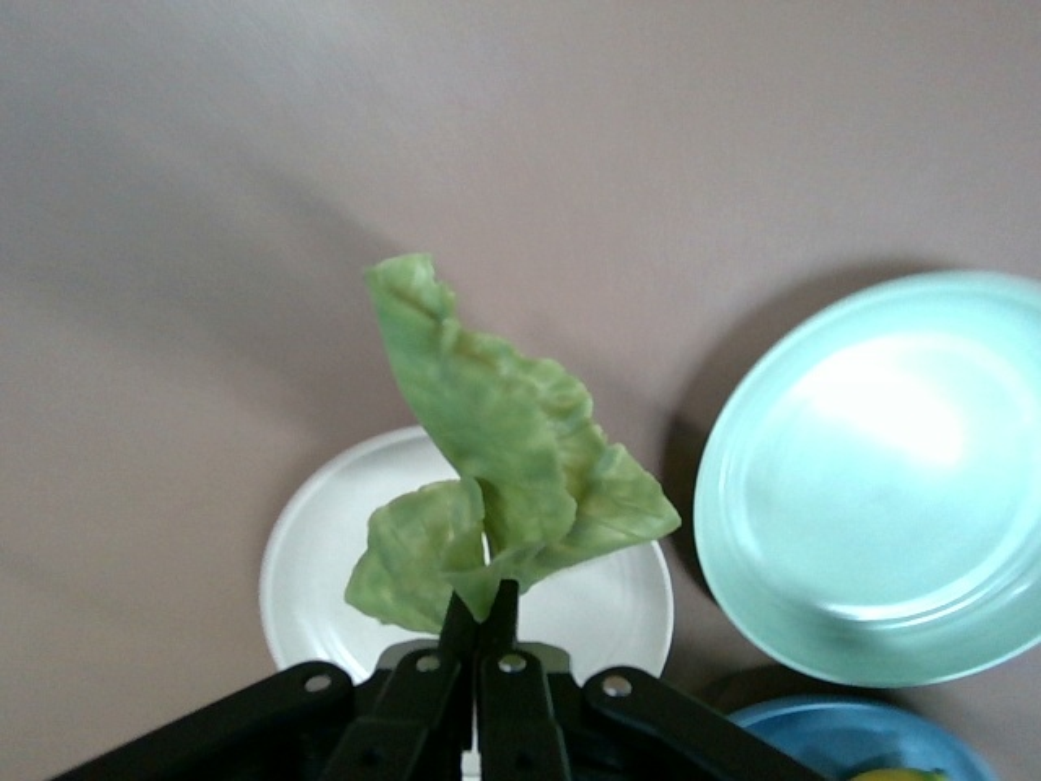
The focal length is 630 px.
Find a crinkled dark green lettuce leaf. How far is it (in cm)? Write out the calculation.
Position in the image: (558, 497)
Endpoints: (377, 265), (526, 588)
Apparent span = √((526 - 377)² + (588 - 265)²) = 356 px
Real span ≈ 8.1 cm
Distance from the camera = focal length × real span / apparent span = 630 × 8.1 / 356 = 14.3 cm
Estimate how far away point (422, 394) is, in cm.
13.8
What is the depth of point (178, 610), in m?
0.334
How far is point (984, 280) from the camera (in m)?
0.249
